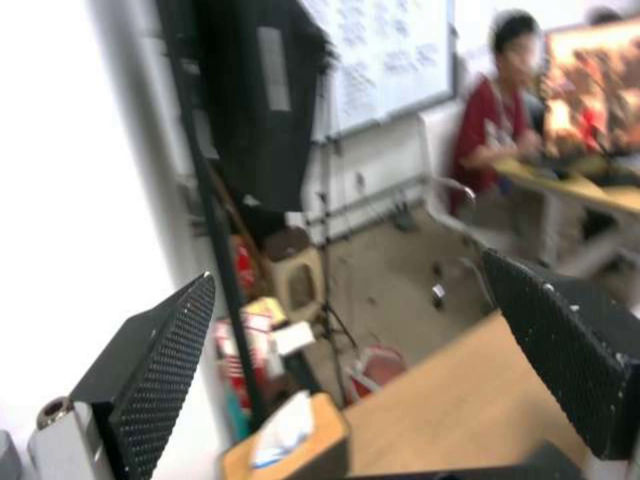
Q: What is the distance between the camera and the tissue box at [293, 433]? Report lengths in m. Digits only.
A: 0.59
Q: Pixel [472, 53] nearer to the lens than pixel [26, 410]?
A: no
Q: Is pixel [357, 283] less than 1 m out from the lens?
A: no
